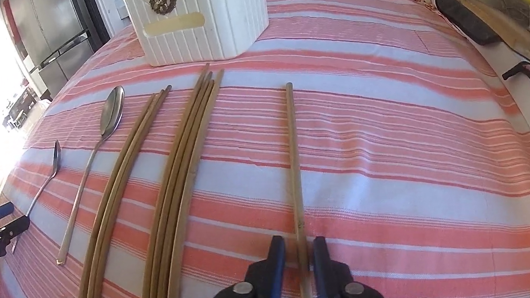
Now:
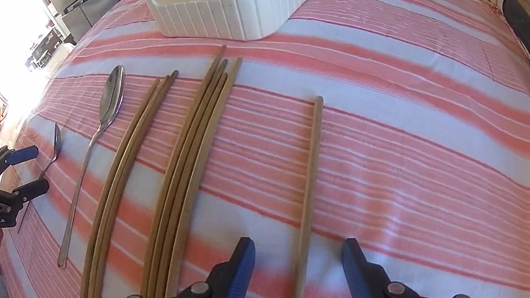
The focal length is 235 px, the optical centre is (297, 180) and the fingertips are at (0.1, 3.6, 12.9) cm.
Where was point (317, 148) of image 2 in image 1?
[293, 115]
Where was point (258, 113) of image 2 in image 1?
[243, 102]
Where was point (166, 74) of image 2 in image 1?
[160, 89]
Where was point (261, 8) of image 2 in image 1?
[235, 32]
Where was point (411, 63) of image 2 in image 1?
[358, 54]
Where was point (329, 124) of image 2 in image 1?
[300, 100]
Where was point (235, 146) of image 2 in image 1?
[227, 125]
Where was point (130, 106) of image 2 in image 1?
[129, 118]
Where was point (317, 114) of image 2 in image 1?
[289, 95]
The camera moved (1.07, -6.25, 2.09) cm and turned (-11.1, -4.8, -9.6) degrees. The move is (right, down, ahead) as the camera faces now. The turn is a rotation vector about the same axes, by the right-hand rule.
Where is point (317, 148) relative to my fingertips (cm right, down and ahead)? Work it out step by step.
Match in image 1: (293, 115)
Lens distortion: small
Without the rotation = (293, 115) rotated by (11.1, 4.8, 9.6) degrees = (329, 64)
Disparity in y = 64 - 148 = -84 px
Pixels from centre = 64 - 180 = -116 px
Depth = (focal length × move down - pixels from centre × move ahead) / disparity = (235 × (-6.25) - (-116) × 2.09) / (-84) = (-1468.75 - (-242.44)) / (-84) = -1226.31 / (-84) = 14.6 cm
Right of the camera = (x - centre x) × depth / focal length = (317 - 297) × 14.6 / 235 = 1.2 cm
Down from the camera = (y - centre y) × depth / focal length = (148 - 180) × 14.6 / 235 = -2.0 cm
Offset = (right, down, depth) - fingertips = (1.2, -2.0, 14.6) - (0.1, 3.6, 12.9) = (1.1, -5.6, 1.7) cm
If I closed now, would that point be between the fingertips? no
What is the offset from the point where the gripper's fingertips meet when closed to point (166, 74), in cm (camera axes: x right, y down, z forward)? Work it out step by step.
Match in image 1: (160, 89)
Lens distortion: too large to triangulate
Estimated depth ≈ 17.8 cm
Right of the camera ≈ -12.3 cm
Down from the camera ≈ -9.9 cm
Offset = (right, down, depth) - fingertips = (-12.3, -9.9, 17.8) - (0.1, 3.6, 12.9) = (-12.4, -13.5, 4.9) cm
If I closed now, would that point be between the fingertips? no
